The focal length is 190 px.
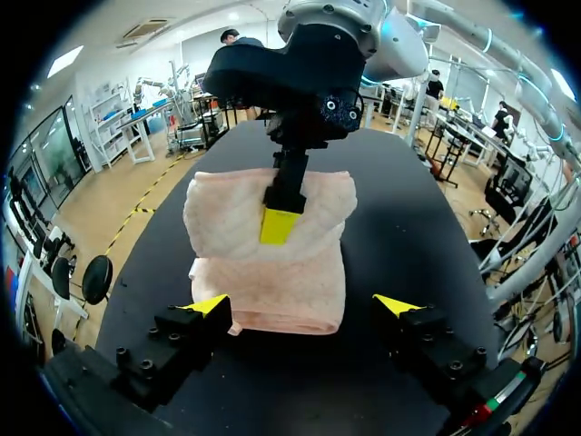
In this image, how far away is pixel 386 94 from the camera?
282.0cm

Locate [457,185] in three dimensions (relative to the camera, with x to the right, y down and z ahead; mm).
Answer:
(2020, -499, 1777)

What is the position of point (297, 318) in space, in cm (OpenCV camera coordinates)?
(-0.1, 9.9, 18.7)

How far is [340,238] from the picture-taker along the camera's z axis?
29.7 cm

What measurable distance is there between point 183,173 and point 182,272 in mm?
1888

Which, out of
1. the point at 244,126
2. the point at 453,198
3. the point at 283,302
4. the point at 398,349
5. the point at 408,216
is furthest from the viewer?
the point at 453,198

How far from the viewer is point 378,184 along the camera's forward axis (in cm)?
40.2

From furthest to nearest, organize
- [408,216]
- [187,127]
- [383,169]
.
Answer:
[187,127]
[383,169]
[408,216]

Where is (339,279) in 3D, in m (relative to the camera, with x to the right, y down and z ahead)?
(0.048, 0.064, 0.218)

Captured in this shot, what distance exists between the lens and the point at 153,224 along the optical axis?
30.4cm

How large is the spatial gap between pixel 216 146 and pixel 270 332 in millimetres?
539

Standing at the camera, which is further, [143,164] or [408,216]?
[143,164]

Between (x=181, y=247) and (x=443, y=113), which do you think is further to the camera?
(x=443, y=113)

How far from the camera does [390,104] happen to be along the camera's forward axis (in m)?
2.91

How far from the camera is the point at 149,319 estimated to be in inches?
7.32

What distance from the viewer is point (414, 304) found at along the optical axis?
219 millimetres

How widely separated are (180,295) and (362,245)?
0.28 meters

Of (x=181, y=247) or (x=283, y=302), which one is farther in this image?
(x=181, y=247)

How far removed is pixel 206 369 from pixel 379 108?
4365mm

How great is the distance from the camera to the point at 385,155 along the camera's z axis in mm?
506

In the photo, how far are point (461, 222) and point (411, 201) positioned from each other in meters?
1.66

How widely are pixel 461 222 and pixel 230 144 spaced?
1965mm

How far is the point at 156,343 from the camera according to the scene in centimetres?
4.9
